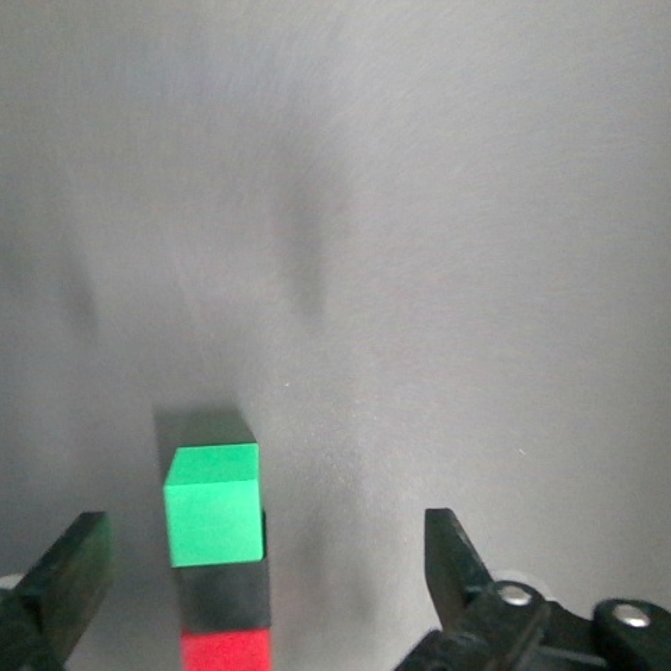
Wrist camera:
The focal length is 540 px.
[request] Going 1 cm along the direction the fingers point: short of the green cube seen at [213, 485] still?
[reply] yes
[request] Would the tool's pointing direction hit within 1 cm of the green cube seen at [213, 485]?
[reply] no
